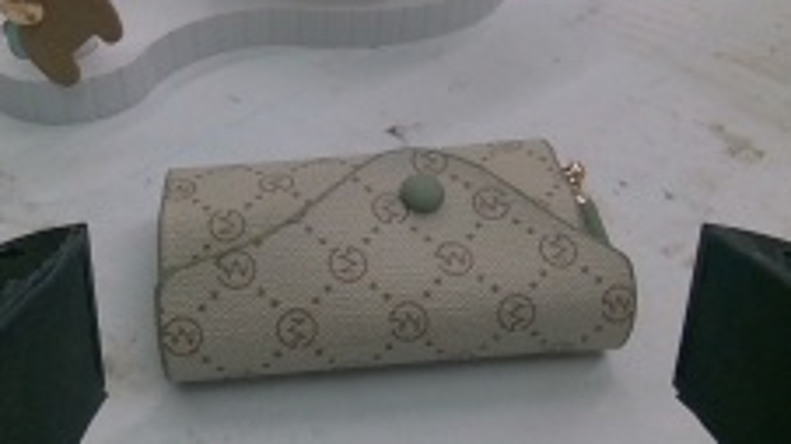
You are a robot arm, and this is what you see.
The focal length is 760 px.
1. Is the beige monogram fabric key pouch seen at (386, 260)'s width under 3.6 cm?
No
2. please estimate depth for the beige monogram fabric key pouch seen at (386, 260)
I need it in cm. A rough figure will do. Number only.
17
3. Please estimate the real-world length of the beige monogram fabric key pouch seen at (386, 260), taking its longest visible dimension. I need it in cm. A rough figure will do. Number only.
10
